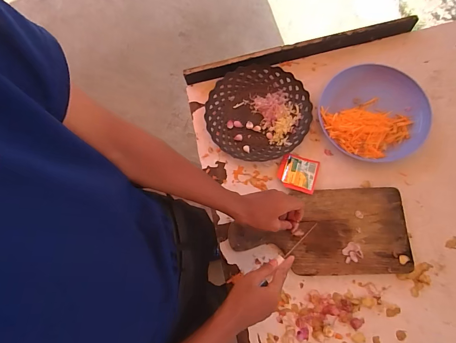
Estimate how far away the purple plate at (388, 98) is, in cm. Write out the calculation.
Endpoints: (318, 113), (432, 113)
Real span ≈ 24.5 cm
Span in the image = 432 - 318 = 114 px
Focal length ≈ 300 px
Distance from the camera = focal length · real span / span in the image = 300 · 24.5 / 114 = 64.5 cm
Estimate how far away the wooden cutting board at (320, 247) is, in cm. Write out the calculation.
Endpoints: (227, 235), (406, 229)
Real span ≈ 35.7 cm
Span in the image = √((406 - 227)² + (235 - 229)²) = 179 px
Distance from the camera = focal length · real span / span in the image = 300 · 35.7 / 179 = 59.8 cm
